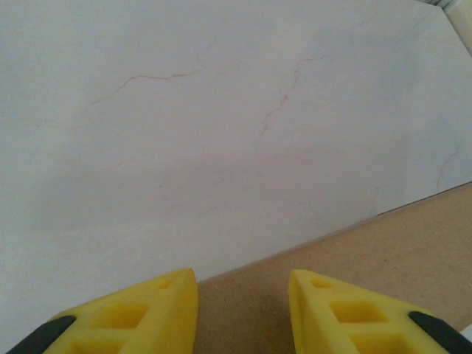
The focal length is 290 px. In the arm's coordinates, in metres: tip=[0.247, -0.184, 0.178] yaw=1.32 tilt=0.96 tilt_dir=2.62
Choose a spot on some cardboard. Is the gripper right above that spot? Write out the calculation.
Cardboard: pixel (408, 254)
Going straight down, the gripper lands at: (229, 288)
Error right in the picture ≈ 0.091 m
Error up in the picture ≈ 0.017 m
Picture right, in the arm's axes = (cos(yaw), sin(yaw)) = (cos(1.32), sin(1.32)) = (0.248, 0.969)
Picture up, in the arm's axes = (-sin(yaw), cos(yaw)) = (-0.969, 0.248)
Move = error right × picture right + error up × picture up = 0.091 × (0.248, 0.969) + 0.017 × (-0.969, 0.248) = (0.006, 0.092) m
Goal = tip + move = (0.247, -0.184) + (0.006, 0.092) = (0.253, -0.092) m
Distance to move = √(0.006² + 0.092²) = 0.092 m
Lined up (within 0.02 m)? 0.092 ≥ 0.02, so no
